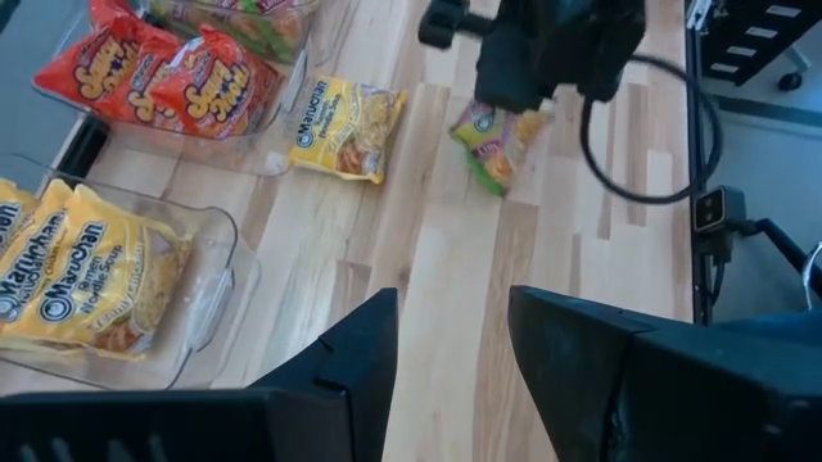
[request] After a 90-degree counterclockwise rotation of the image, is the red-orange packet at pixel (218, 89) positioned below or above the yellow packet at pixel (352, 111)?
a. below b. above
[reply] a.
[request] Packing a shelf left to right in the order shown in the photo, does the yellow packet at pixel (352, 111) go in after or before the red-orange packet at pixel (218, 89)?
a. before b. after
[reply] b.
